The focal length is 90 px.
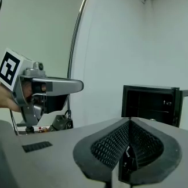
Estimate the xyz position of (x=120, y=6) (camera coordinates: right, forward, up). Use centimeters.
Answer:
(26.8, 85.2, 124.3)

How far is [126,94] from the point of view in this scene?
2.056ft

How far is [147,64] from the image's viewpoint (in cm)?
118.7

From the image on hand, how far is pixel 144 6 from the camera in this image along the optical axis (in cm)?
95.2

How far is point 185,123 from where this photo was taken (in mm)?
383

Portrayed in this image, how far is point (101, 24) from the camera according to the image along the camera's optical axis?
848mm

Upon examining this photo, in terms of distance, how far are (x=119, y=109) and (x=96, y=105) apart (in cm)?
33.8

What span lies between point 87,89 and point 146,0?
6.413 ft

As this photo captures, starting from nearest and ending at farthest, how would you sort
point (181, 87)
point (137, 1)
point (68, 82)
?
point (68, 82), point (181, 87), point (137, 1)

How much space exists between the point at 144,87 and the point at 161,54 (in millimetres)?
939

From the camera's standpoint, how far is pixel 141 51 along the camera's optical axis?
44.34 inches

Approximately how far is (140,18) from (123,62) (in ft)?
3.046

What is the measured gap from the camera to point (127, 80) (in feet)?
3.688

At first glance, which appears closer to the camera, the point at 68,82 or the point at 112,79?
the point at 68,82

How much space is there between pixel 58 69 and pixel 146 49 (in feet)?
4.406

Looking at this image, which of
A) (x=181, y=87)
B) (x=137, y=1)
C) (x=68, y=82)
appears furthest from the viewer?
(x=137, y=1)

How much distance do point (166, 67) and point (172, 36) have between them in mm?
487

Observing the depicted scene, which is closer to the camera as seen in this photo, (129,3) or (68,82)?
(68,82)

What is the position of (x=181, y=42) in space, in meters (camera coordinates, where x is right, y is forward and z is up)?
(1.087, 0.617, 0.666)

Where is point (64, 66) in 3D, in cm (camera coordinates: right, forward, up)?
(-35.1, 101.7, 29.8)

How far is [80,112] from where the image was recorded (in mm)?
978

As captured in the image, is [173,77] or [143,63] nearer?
[173,77]

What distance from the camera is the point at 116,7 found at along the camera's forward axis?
0.839 meters
